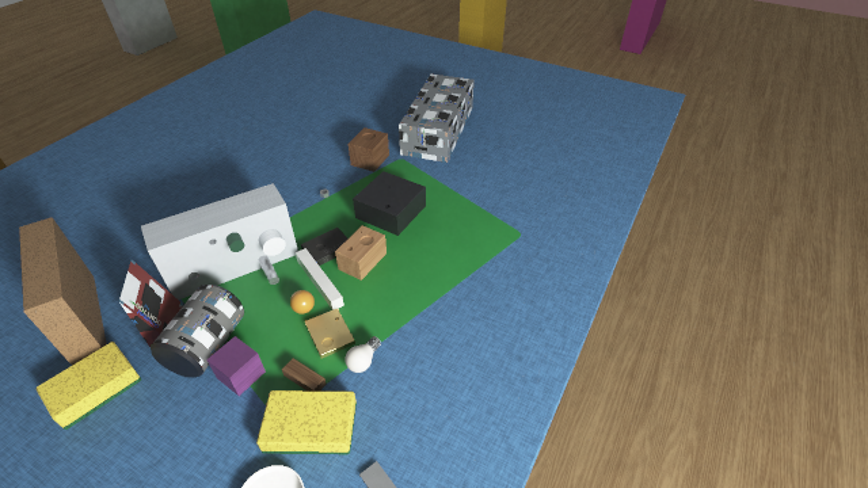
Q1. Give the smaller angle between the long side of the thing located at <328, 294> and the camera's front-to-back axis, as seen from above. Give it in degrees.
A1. 36

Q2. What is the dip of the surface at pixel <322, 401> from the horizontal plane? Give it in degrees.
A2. 0

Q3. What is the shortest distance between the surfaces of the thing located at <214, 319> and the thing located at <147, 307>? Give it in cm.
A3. 1

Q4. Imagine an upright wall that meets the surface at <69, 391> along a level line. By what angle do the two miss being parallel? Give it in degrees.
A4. 90

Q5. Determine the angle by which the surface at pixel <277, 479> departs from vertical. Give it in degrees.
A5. 89

